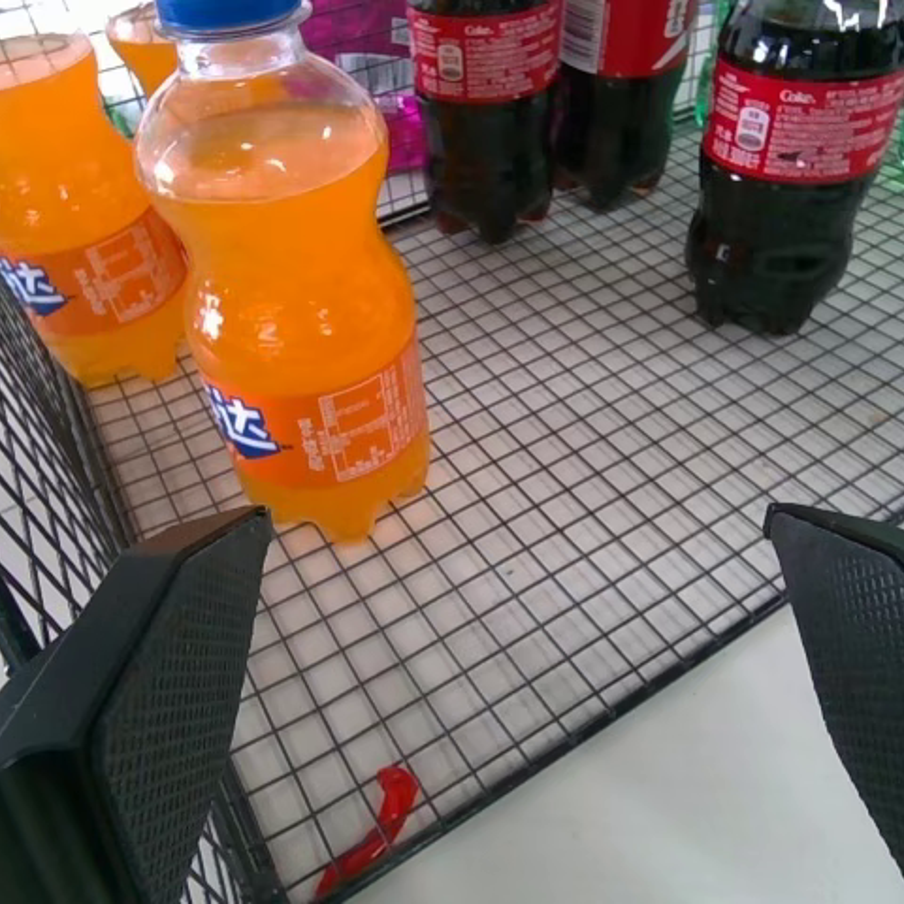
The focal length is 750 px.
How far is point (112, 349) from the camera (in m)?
0.284
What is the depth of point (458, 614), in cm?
22.4
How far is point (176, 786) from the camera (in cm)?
7.1
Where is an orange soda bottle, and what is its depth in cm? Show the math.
Position in the image: (289, 283)
Edge pixels: (189, 282), (393, 248)
Apparent span = sqrt((393 - 189)^2 + (282 - 248)^2) = 207 px
Actual span ≈ 5.2 cm
Depth = focal length * actual span / apparent span = 750 * 5.2 / 207 = 18.8 cm
